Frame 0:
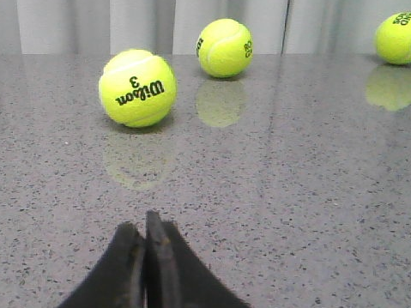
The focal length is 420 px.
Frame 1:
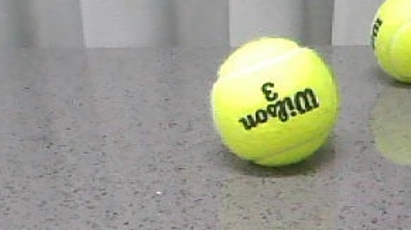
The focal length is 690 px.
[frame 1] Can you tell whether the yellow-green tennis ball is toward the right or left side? Right
